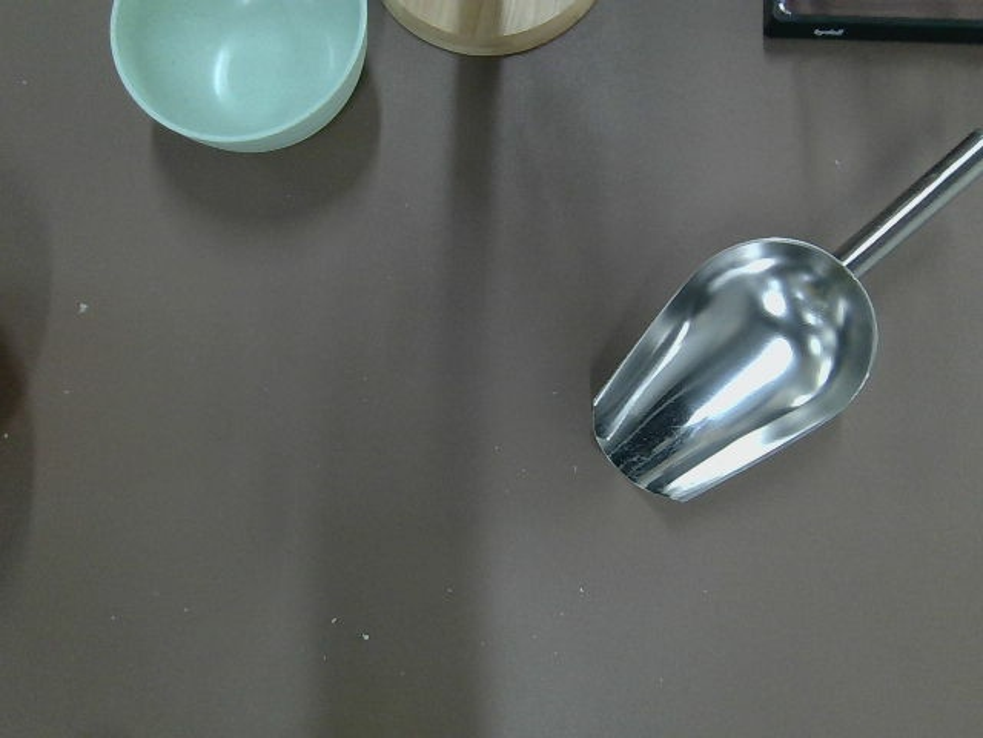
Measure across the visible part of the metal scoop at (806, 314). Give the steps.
Actual size ≈ 8.8 cm
Edge pixels: (763, 240), (853, 396)
Size in the image = sqrt((853 - 763)^2 + (396 - 240)^2) = 180 px
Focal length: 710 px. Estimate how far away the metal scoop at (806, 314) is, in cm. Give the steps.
Depth = focal length * actual size / size in the image = 710 * 8.8 / 180 = 34.7 cm
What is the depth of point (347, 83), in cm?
37.1
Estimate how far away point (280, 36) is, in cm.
41.4
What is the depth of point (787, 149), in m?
0.397
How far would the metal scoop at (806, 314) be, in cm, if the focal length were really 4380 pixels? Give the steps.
Depth = focal length * actual size / size in the image = 4380 * 8.8 / 180 = 214.1 cm
